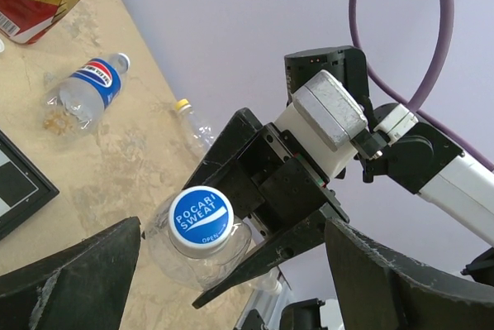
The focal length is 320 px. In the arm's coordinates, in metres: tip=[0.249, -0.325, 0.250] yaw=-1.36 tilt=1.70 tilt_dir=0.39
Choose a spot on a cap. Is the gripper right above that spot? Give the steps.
Cap: at (200, 214)
Spot straight below the gripper: (231, 227)
Gap right in the picture ≈ -0.013 m
Gap up in the picture ≈ 0.002 m
Picture right, in the arm's axes = (cos(yaw), sin(yaw)) = (cos(-1.36), sin(-1.36)) = (0.209, -0.978)
Picture up, in the arm's axes = (-sin(yaw), cos(yaw)) = (0.978, 0.209)
Move = gap right × picture right + gap up × picture up = -0.013 × (0.209, -0.978) + 0.002 × (0.978, 0.209) = (-0.001, 0.013) m
New position = tip + move = (0.249, -0.325) + (-0.001, 0.013) = (0.248, -0.312) m
Length of the move = √((-0.001)² + 0.013²) = 0.013 m
Lined up (within 0.02 m)? 0.013 < 0.02, so yes
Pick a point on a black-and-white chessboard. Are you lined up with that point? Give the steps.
Black-and-white chessboard: at (15, 189)
Spot straight below the gripper: (231, 227)
Gap right in the picture ≈ -0.057 m
Gap up in the picture ≈ 0.130 m
Picture right, in the arm's axes = (cos(yaw), sin(yaw)) = (cos(-1.36), sin(-1.36)) = (0.209, -0.978)
Picture up, in the arm's axes = (-sin(yaw), cos(yaw)) = (0.978, 0.209)
Move = gap right × picture right + gap up × picture up = -0.057 × (0.209, -0.978) + 0.130 × (0.978, 0.209) = (0.115, 0.083) m
New position = tip + move = (0.249, -0.325) + (0.115, 0.083) = (0.364, -0.242) m
Length of the move = √(0.115² + 0.083²) = 0.142 m
Lined up (within 0.02 m)? 0.142 ≥ 0.02, so no
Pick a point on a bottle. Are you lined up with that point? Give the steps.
Bottle: at (77, 102)
Spot straight below the gripper: (231, 227)
Gap right in the picture ≈ -0.075 m
Gap up in the picture ≈ 0.242 m
Picture right, in the arm's axes = (cos(yaw), sin(yaw)) = (cos(-1.36), sin(-1.36)) = (0.209, -0.978)
Picture up, in the arm's axes = (-sin(yaw), cos(yaw)) = (0.978, 0.209)
Move = gap right × picture right + gap up × picture up = -0.075 × (0.209, -0.978) + 0.242 × (0.978, 0.209) = (0.221, 0.124) m
New position = tip + move = (0.249, -0.325) + (0.221, 0.124) = (0.470, -0.201) m
Length of the move = √(0.221² + 0.124²) = 0.253 m
Lined up (within 0.02 m)? 0.253 ≥ 0.02, so no
